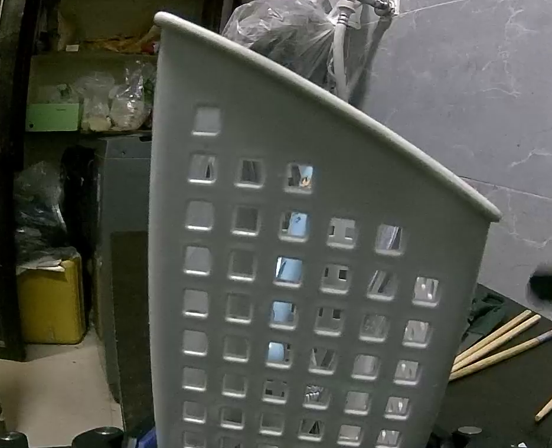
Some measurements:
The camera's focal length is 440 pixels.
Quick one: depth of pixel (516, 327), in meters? The camera is 0.398 m from pixel (516, 327).
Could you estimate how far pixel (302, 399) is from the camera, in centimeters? 8.7 cm, roughly.
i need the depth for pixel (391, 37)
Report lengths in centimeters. The depth is 80.1 cm.
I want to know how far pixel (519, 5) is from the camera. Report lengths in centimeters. That's 50.8 cm.
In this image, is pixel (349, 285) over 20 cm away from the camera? no
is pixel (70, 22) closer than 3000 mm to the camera yes
